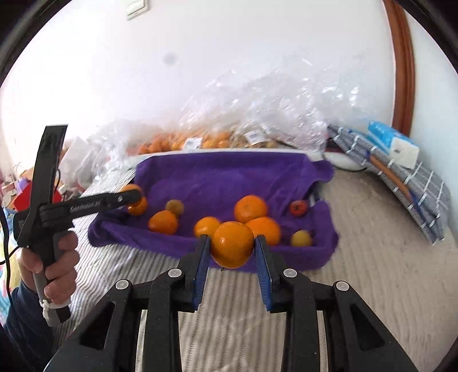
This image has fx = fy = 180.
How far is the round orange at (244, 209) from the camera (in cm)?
22.9
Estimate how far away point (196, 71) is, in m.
0.39
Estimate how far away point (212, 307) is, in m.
0.15
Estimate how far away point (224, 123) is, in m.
0.43
